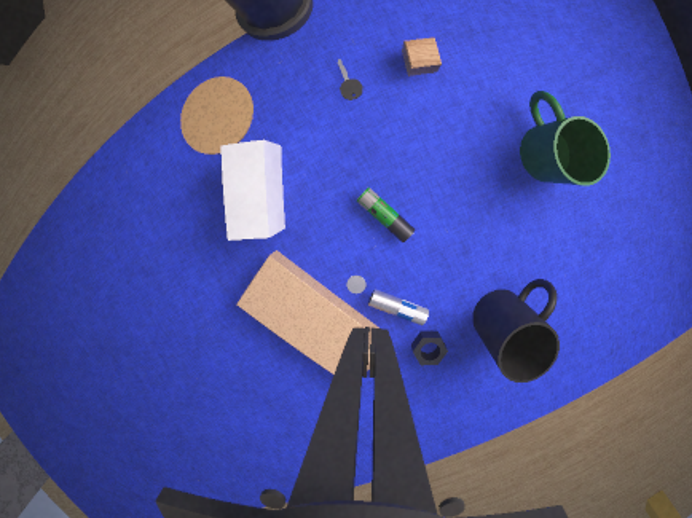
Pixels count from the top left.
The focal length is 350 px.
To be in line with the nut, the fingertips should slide eight centimetres right.
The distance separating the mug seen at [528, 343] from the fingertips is twenty-eight centimetres.
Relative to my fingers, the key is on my left.
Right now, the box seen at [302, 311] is twenty-two centimetres from the gripper tips.
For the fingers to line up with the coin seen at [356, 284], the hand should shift two centimetres left.
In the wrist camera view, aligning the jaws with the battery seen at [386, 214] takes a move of one centimetre right and five centimetres up.
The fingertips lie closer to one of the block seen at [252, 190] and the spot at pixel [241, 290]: the block seen at [252, 190].
